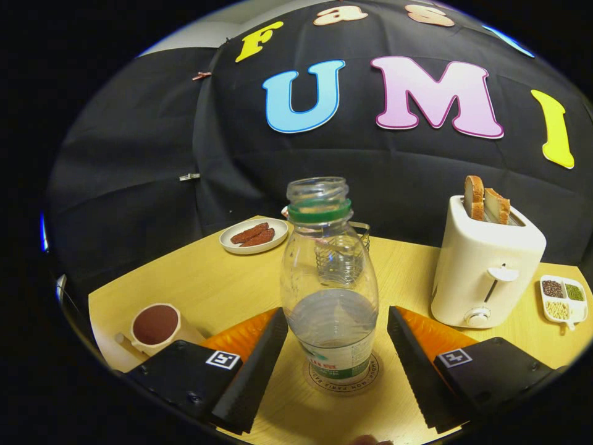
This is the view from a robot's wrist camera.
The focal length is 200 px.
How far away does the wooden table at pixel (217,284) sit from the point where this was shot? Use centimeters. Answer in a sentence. The range from the camera to the wooden table at pixel (217,284) is 41.6 cm.
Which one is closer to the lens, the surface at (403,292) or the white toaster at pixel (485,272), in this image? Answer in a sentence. When the surface at (403,292) and the white toaster at pixel (485,272) are compared by distance to the camera, the closer is the white toaster at pixel (485,272).
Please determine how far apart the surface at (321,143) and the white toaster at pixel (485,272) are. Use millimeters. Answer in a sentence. The vector from the surface at (321,143) to the white toaster at pixel (485,272) has a length of 577 mm.
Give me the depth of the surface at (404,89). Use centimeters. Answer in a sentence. The distance between the lens and the surface at (404,89) is 36.9 cm.
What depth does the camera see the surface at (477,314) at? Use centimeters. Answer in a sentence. The camera is separated from the surface at (477,314) by 14.3 cm.
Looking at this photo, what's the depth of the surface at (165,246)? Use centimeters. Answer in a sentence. The depth of the surface at (165,246) is 93.6 cm.
